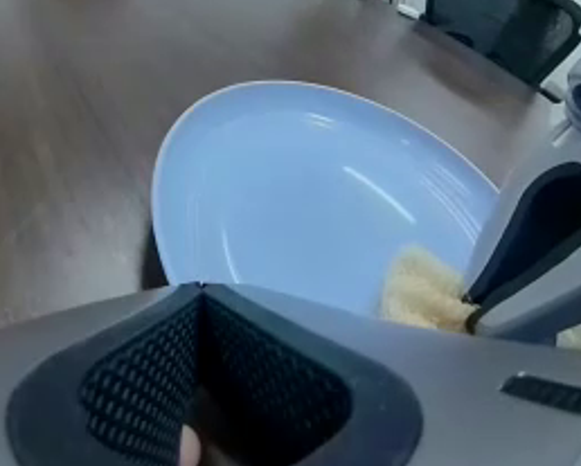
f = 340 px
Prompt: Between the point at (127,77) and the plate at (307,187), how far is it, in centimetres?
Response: 17.4 cm

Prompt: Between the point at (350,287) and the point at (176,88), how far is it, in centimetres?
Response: 20.2 cm

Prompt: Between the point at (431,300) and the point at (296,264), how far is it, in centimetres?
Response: 7.1 cm

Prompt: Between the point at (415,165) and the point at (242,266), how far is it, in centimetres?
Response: 18.0 cm

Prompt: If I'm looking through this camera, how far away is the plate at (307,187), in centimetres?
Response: 22.9 cm

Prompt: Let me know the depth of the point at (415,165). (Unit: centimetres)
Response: 28.4 cm

